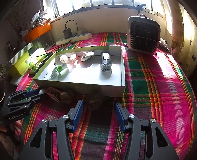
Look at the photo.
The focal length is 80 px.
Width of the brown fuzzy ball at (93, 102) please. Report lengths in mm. Best guess: 30 millimeters.
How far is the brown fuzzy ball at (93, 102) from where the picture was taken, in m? It's 0.117 meters away.
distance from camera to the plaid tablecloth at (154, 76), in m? Its depth is about 0.157 meters.
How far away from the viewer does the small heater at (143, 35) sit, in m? 0.171 meters from the camera.
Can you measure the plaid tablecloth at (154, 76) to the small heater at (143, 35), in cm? Close to 13.1 centimeters.
